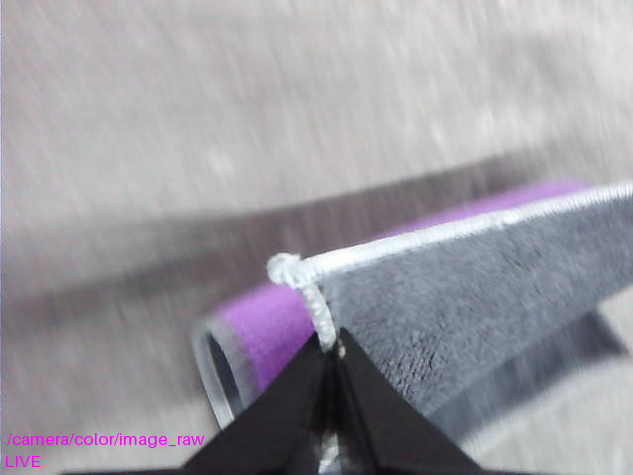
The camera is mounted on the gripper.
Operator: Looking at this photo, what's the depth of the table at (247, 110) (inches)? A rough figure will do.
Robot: 8 inches
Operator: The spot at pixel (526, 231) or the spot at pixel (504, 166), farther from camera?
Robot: the spot at pixel (504, 166)
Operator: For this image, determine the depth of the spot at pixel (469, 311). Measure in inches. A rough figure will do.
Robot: 8 inches
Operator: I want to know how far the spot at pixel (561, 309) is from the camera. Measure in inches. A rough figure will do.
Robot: 9 inches
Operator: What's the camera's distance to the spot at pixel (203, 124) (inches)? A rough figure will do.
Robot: 7 inches
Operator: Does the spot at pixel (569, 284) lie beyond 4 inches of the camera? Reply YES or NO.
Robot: YES
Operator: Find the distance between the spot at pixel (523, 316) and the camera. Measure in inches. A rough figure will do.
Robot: 8 inches
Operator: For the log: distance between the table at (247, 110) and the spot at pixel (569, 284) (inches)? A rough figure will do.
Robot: 7 inches
